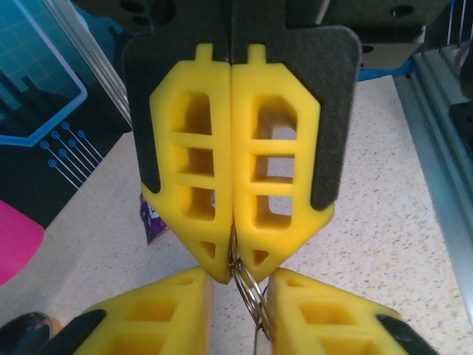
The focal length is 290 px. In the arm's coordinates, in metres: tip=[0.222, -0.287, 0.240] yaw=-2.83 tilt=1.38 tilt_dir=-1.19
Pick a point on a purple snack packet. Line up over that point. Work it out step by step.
Purple snack packet: at (155, 225)
Where the gripper would land: (240, 282)
Error right in the image ≈ -0.222 m
Error up in the image ≈ 0.256 m
Image right, in the arm's axes = (cos(yaw), sin(yaw)) = (cos(-2.83), sin(-2.83)) = (-0.952, -0.307)
Image up, in the arm's axes = (-sin(yaw), cos(yaw)) = (0.307, -0.952)
Move = error right × image right + error up × image up = -0.222 × (-0.952, -0.307) + 0.256 × (0.307, -0.952) = (0.290, -0.176) m
Goal = tip + move = (0.222, -0.287) + (0.290, -0.176) = (0.512, -0.463) m
Distance to move = √(0.290² + (-0.176)²) = 0.339 m
Lined up already (within 0.02 m)? 0.339 ≥ 0.02, so no
